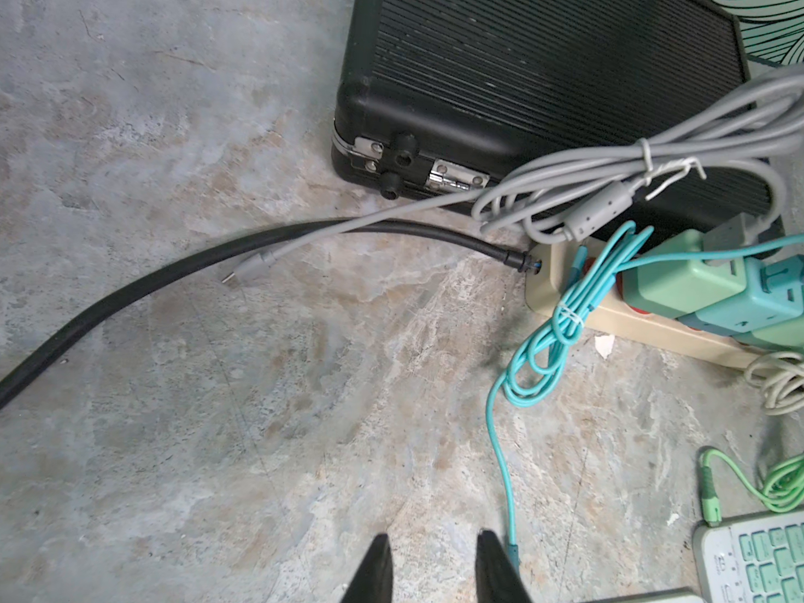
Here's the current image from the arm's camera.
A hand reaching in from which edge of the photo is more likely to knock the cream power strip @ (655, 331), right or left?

Right

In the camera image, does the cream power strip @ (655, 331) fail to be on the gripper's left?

Yes

